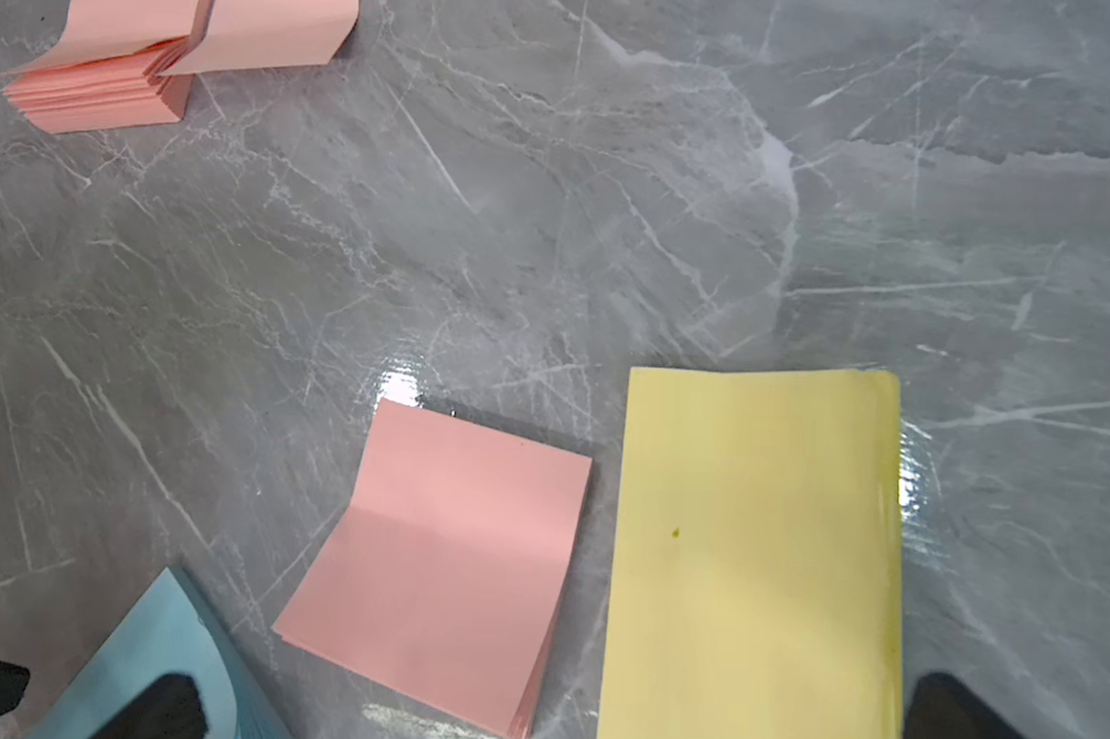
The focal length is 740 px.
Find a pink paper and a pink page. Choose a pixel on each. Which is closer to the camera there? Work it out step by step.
Pink paper: pixel (426, 597), depth ≈ 22.2 cm
Pink page: pixel (139, 9), depth ≈ 34.4 cm
Compare the depths: 22.2 < 34.4
Answer: pink paper
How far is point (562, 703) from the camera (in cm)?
21.7
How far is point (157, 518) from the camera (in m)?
0.27
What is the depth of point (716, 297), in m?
0.24
